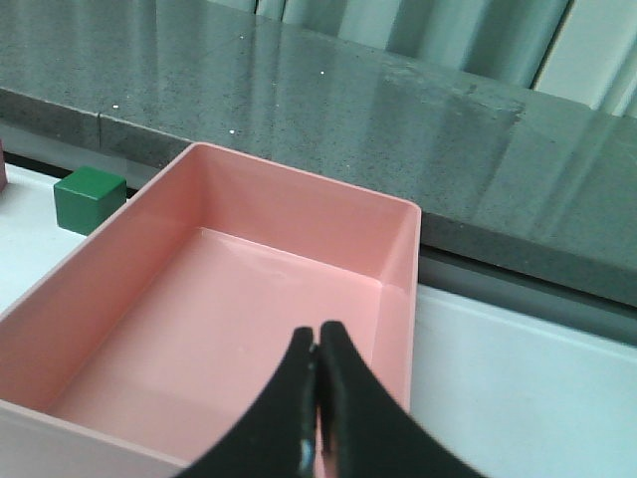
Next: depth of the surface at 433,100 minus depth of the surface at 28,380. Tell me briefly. The gap is 50.1 cm.
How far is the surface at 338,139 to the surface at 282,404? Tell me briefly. Just about 54.3 cm.
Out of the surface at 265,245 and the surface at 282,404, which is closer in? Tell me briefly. That's the surface at 282,404.
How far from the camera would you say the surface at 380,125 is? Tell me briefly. About 67.5 cm.
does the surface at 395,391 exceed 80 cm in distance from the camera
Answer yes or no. No.
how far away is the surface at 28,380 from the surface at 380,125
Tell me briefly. I get 50.9 cm.
